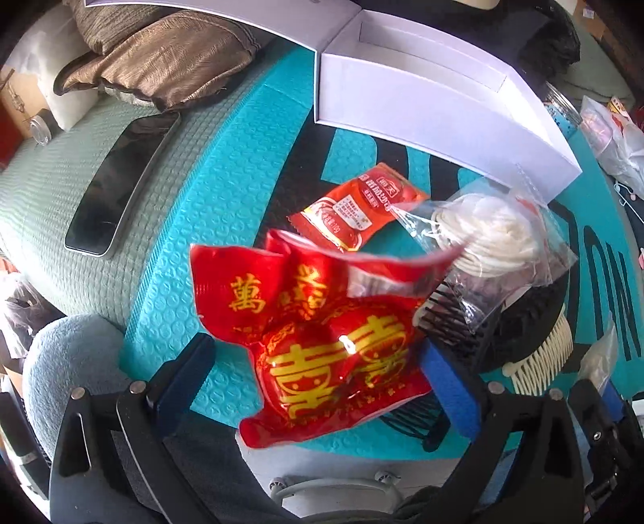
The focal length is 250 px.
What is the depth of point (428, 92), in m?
0.129
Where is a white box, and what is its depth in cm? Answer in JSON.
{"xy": [394, 79], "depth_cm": 12.9}
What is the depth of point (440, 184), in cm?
16.7
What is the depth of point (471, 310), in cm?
11.6
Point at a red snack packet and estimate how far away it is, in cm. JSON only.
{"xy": [341, 221], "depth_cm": 14.1}
